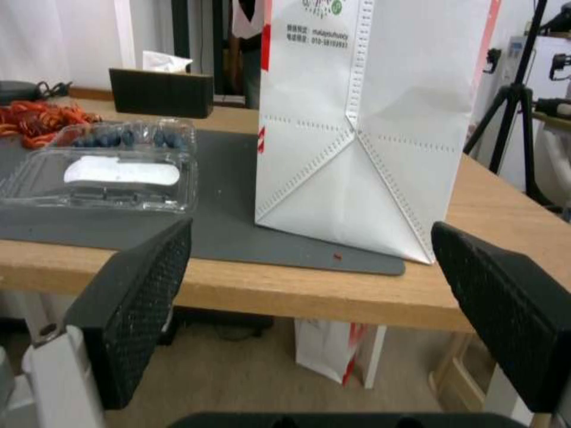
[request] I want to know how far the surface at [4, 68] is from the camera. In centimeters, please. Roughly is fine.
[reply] 82cm or so.
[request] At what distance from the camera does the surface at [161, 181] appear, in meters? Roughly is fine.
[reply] The depth is 0.36m.
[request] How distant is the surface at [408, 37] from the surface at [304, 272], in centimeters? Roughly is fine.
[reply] approx 19cm
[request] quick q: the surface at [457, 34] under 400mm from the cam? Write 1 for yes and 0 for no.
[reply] 1
